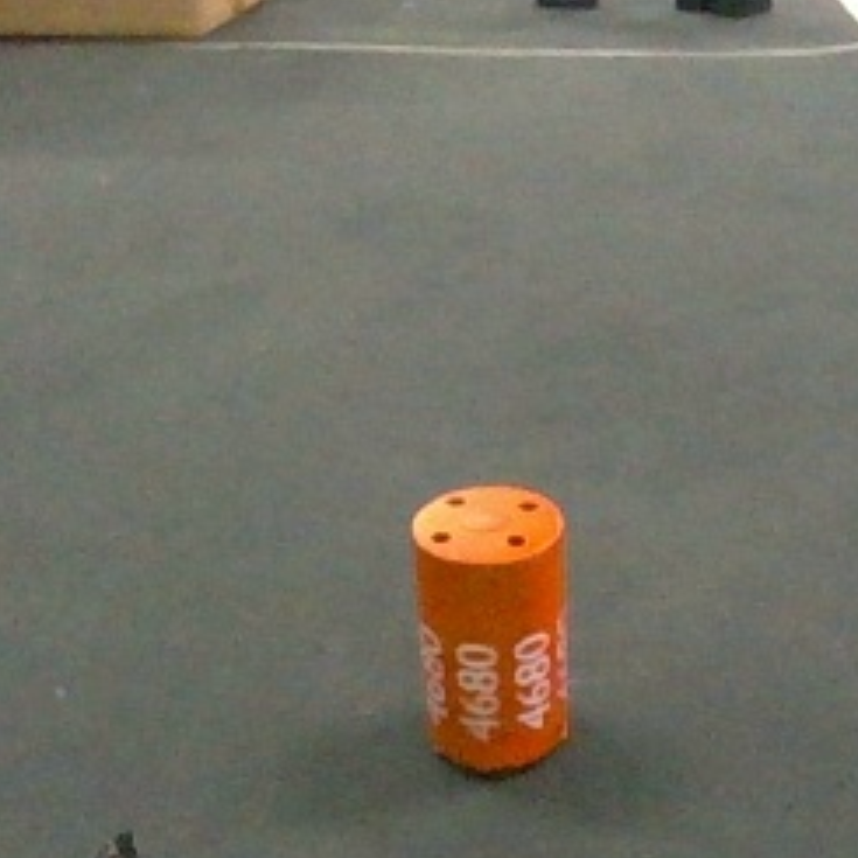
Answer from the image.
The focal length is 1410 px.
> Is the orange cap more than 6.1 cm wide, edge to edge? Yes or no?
no
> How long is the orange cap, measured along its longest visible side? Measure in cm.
8.6
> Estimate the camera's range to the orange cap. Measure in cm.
40.1
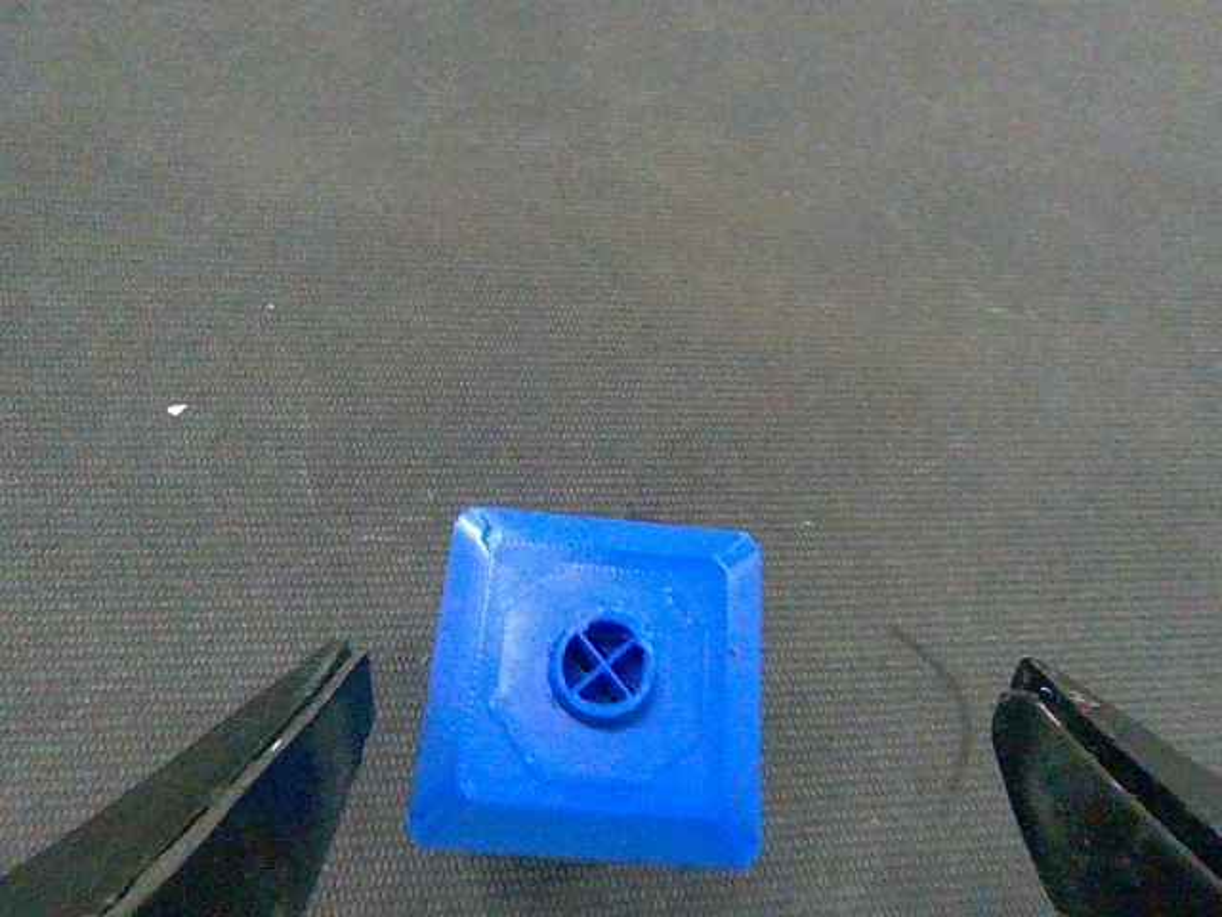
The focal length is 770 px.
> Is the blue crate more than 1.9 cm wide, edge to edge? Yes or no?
yes
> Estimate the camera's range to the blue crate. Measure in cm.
9.6
